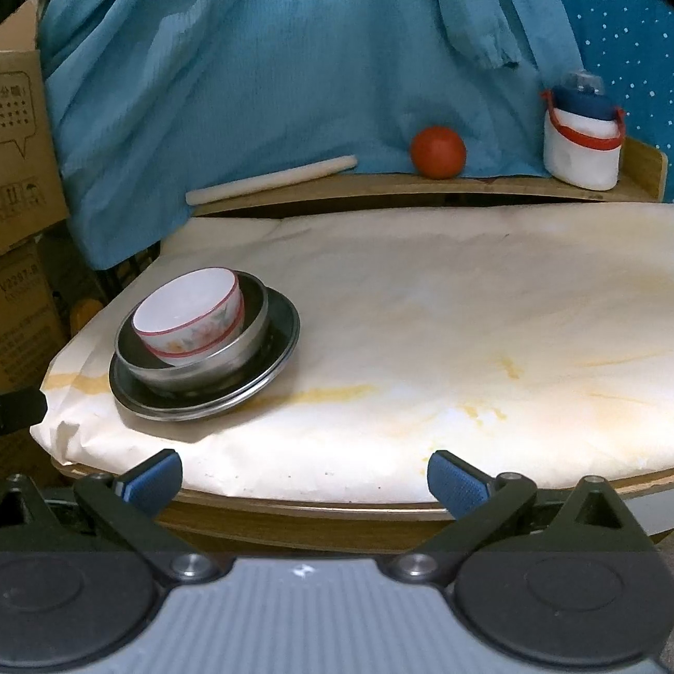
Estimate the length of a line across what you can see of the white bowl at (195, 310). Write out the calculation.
Real size: about 8.2 cm
Edge pixels: (148, 348), (237, 279)
Apparent size = sqrt((237 - 148)^2 + (348 - 279)^2) = 113 px
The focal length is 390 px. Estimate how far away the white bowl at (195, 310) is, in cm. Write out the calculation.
Depth = focal length * real size / apparent size = 390 * 8.2 / 113 = 28.3 cm
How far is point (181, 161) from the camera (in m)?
0.434
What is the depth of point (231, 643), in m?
0.041
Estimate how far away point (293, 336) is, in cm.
29.3
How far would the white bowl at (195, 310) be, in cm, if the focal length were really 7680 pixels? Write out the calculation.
Depth = focal length * real size / apparent size = 7680 * 8.2 / 113 = 557.3 cm
